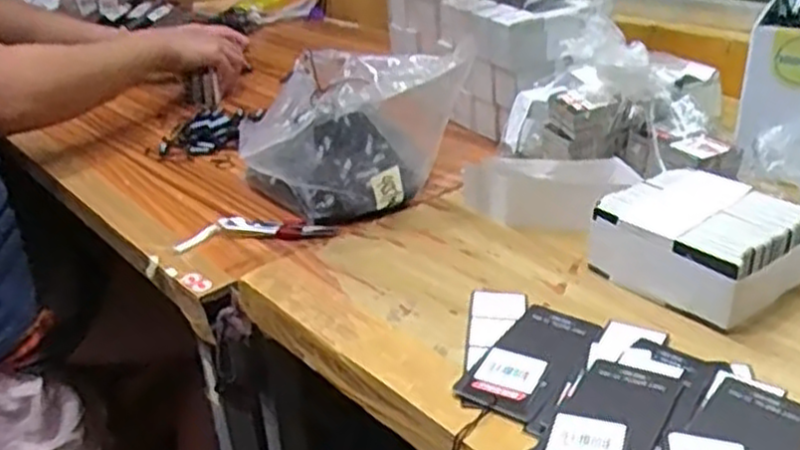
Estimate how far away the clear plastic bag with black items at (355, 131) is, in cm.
64.0
